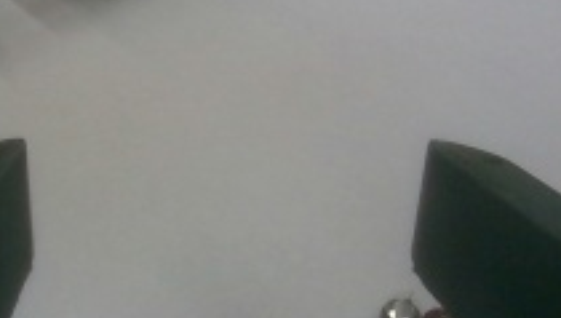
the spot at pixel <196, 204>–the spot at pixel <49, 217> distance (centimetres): 6
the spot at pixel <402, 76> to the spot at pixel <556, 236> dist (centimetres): 20
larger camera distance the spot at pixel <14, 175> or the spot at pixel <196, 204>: spot at pixel <196, 204>
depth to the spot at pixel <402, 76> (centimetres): 28
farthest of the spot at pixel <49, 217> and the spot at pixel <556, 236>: spot at pixel <49, 217>
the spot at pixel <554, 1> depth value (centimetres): 32
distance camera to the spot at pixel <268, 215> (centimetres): 22
